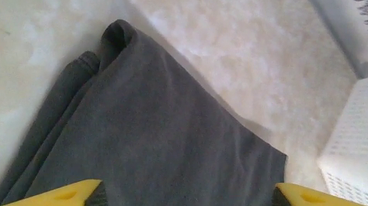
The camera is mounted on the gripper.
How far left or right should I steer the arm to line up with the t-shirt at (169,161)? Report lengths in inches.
Left: 0.6 inches
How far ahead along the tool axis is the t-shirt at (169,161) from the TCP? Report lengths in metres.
0.112 metres
